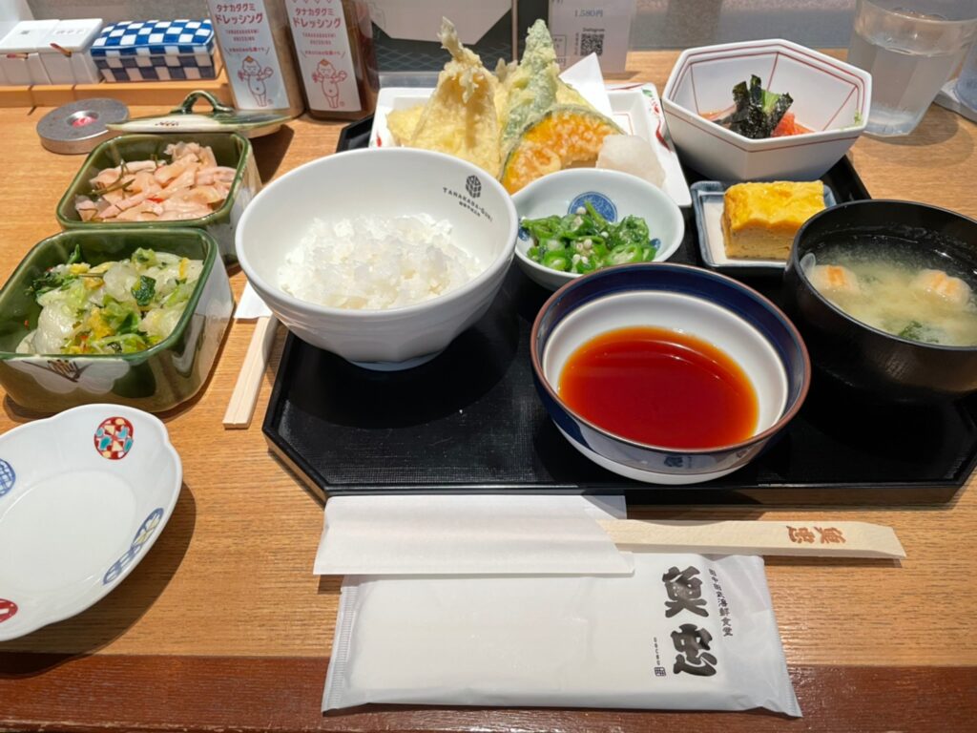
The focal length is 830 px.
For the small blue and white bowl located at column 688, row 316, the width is 117 mm.
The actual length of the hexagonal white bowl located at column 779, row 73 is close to 117 mm.
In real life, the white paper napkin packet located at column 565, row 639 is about 156 mm long.
